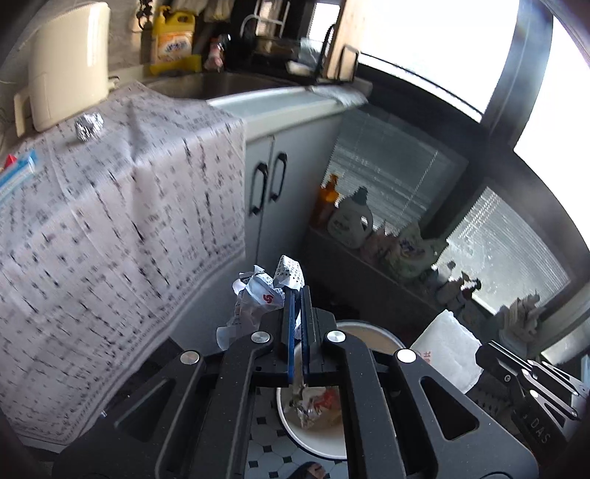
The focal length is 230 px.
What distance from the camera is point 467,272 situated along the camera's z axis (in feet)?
2.42

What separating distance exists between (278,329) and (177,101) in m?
0.37

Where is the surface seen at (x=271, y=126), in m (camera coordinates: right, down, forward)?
(-0.037, -0.174, 0.330)

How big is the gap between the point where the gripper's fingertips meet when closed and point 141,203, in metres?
0.19

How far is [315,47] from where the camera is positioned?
43.7cm

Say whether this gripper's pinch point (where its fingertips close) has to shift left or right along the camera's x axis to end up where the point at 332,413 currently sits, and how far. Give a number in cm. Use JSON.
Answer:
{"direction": "right", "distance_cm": 9.2}

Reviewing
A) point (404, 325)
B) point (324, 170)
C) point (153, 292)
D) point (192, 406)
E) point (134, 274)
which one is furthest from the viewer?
point (404, 325)

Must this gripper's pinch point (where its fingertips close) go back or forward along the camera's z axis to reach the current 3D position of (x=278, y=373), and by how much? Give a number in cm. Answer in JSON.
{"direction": "back", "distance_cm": 6.8}

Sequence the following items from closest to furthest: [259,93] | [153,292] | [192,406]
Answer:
[192,406] < [153,292] < [259,93]

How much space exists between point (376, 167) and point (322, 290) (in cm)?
66.1

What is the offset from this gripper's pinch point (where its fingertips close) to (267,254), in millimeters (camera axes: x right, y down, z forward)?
(-85, 23, 569)

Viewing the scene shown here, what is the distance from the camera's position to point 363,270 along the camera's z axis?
908mm

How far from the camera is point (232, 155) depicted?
0.29 m

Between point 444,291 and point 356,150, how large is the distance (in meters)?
0.68

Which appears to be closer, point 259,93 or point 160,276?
point 160,276

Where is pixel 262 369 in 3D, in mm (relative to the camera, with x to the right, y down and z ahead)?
(-10, 43, 63)

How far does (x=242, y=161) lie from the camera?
1.027 feet

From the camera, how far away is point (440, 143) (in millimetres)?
586

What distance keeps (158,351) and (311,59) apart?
0.80 m

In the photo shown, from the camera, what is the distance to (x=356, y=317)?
1.08 m

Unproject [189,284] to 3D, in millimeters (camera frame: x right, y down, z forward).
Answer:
(-179, 83, 352)

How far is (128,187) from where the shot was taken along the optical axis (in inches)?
6.81

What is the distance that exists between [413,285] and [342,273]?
32.2 cm

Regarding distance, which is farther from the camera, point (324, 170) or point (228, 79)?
point (324, 170)

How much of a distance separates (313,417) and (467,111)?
3.201 feet

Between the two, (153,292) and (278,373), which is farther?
(153,292)

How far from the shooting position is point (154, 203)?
0.21 meters
